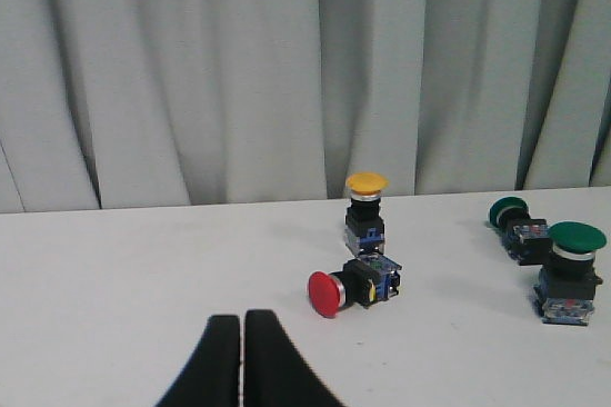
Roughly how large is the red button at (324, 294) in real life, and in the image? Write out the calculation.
Physical size ≈ 3.7 cm
Opposite edges: (324, 273), (324, 316)
Apparent size = 316 − 273 = 43 px
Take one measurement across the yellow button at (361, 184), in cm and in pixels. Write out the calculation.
Physical size ≈ 3.9 cm
Opposite edges: (347, 184), (388, 184)
Apparent size = 388 − 347 = 41 px
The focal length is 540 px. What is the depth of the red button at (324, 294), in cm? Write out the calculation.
Depth = focal length × physical size ÷ apparent size = 540 × 3.7 ÷ 43 = 46.5 cm
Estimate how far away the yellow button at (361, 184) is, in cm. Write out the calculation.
Depth = focal length × physical size ÷ apparent size = 540 × 3.9 ÷ 41 = 51.4 cm
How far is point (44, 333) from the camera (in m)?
0.474
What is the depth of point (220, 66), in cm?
60.8
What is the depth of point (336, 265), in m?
0.539
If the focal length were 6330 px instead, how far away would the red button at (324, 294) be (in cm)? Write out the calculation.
Depth = focal length × physical size ÷ apparent size = 6330 × 3.7 ÷ 43 = 544.7 cm
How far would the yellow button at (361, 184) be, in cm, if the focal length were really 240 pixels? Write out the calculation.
Depth = focal length × physical size ÷ apparent size = 240 × 3.9 ÷ 41 = 22.8 cm
